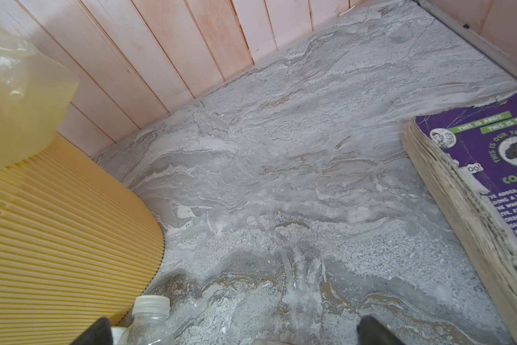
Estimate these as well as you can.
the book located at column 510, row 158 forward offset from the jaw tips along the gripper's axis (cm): 13.9
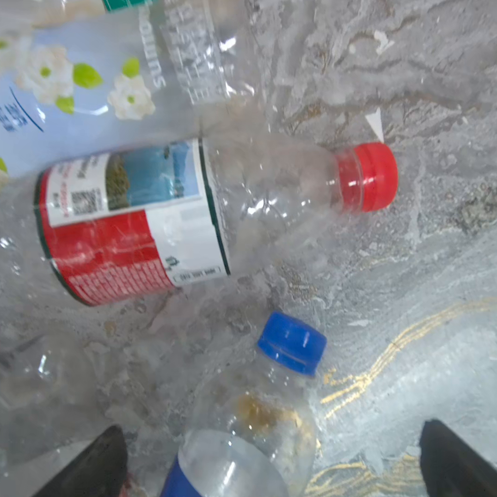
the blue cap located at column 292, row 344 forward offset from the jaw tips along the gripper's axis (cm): 4.7
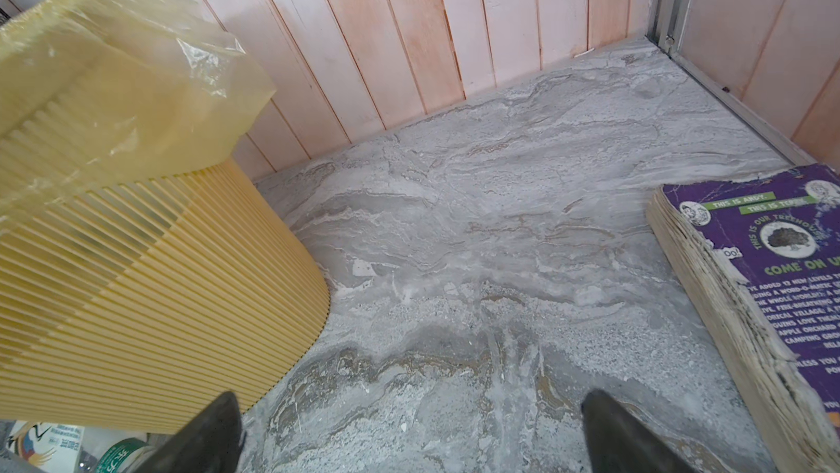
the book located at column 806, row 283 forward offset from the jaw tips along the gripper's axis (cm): 12.5
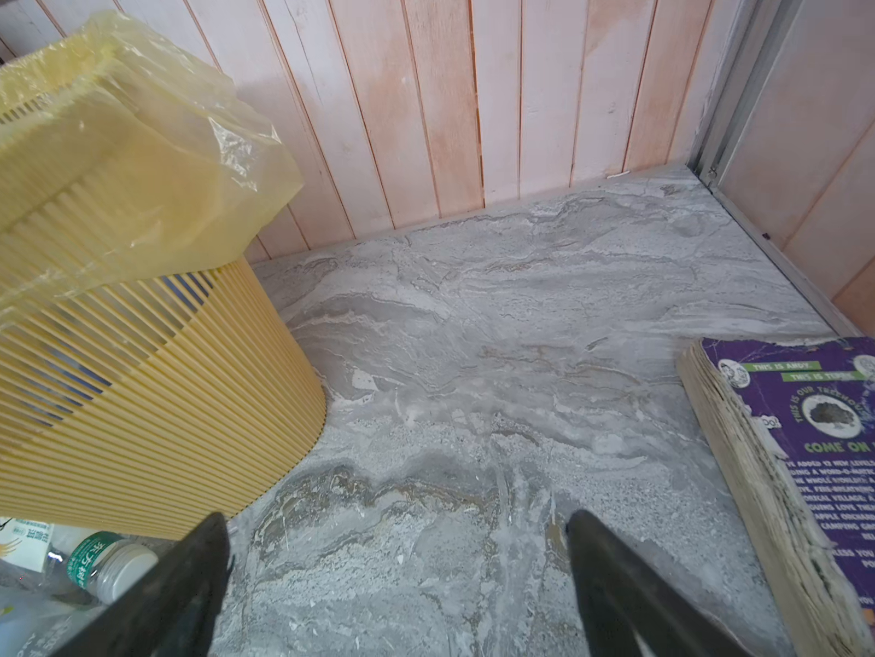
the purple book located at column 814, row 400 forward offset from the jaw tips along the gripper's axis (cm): 14.3
